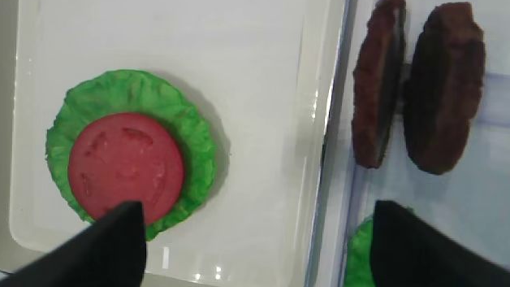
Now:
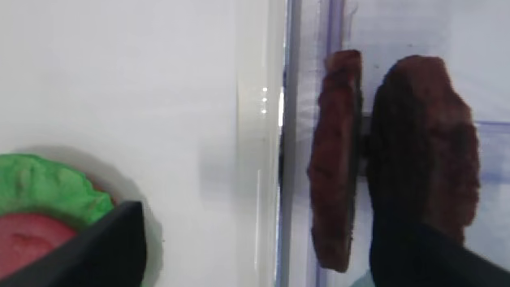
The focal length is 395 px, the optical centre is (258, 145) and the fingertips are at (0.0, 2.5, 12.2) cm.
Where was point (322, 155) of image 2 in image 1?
[365, 58]
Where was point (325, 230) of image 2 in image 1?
[362, 117]
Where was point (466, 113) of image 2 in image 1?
[479, 34]
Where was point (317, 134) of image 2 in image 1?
[364, 45]
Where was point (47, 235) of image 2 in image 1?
[148, 131]
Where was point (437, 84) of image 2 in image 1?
[461, 16]
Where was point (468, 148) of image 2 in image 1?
[477, 56]
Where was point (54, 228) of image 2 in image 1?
[153, 127]
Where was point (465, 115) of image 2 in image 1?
[478, 35]
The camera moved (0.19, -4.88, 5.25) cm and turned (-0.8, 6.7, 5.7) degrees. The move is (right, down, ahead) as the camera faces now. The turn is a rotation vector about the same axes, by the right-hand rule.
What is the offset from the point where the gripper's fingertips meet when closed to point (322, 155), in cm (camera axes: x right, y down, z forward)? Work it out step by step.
Same point in image 1: (365, 58)
Lens distortion: small
Corrected for the turn = (365, 58) rotated by (0.8, -6.7, -5.7) degrees = (308, 47)
Parallax in y = 47 - 155 = -108 px
Pixels from centre = 47 - 145 = -98 px
Depth = (focal length * move down - pixels from centre * move ahead) / parallax = (395 * (-4.88) - (-98) * 5.25) / (-108) = (-1927.6 - (-514.5)) / (-108) = -1413.1 / (-108) = 13.1 cm
Right of the camera = (x - centre x) * depth / focal length = (322 - 258) * 13.1 / 395 = 2.1 cm
Down from the camera = (y - centre y) * depth / focal length = (155 - 145) * 13.1 / 395 = 0.3 cm
From the fingertips = (right, down, depth) - fingertips = (2.1, 0.3, 13.1) - (0.0, 2.5, 12.2) = (2.1, -2.2, 0.9) cm
If I closed now, would that point be between the fingertips? no
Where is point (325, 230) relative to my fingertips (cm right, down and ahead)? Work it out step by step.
Same point in image 1: (362, 117)
Lens distortion: small
Corrected for the turn = (362, 117) rotated by (0.8, -6.7, -5.7) degrees = (311, 104)
Parallax in y = 104 - 230 = -126 px
Pixels from centre = 104 - 145 = -41 px
Depth = (focal length * move down - pixels from centre * move ahead) / parallax = (395 * (-4.88) - (-41) * 5.25) / (-126) = (-1927.6 - (-215.25)) / (-126) = -1712.35 / (-126) = 13.6 cm
Right of the camera = (x - centre x) * depth / focal length = (325 - 258) * 13.6 / 395 = 2.3 cm
Down from the camera = (y - centre y) * depth / focal length = (230 - 145) * 13.6 / 395 = 2.9 cm
From the fingertips = (right, down, depth) - fingertips = (2.3, 2.9, 13.6) - (0.0, 2.5, 12.2) = (2.3, 0.4, 1.4) cm
If I closed now, would that point be between the fingertips? maybe
